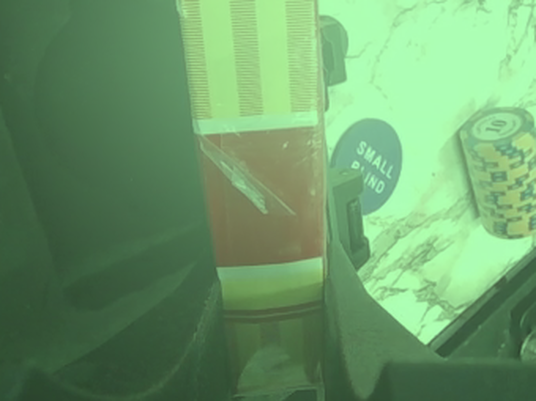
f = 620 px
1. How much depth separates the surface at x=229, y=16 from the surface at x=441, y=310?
About 11.2 inches.
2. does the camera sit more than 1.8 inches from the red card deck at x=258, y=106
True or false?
True.
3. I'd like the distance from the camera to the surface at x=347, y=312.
About 3.9 inches.
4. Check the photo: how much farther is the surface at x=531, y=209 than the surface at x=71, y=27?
About 7.3 inches.
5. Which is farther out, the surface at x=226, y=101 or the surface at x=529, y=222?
The surface at x=529, y=222.
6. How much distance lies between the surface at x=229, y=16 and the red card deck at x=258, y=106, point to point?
About 0.6 inches.
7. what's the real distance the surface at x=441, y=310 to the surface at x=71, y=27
About 11.6 inches.
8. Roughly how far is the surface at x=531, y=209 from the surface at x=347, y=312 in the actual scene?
About 10.9 inches.
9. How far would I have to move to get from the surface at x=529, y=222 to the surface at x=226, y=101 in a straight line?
About 11.5 inches.
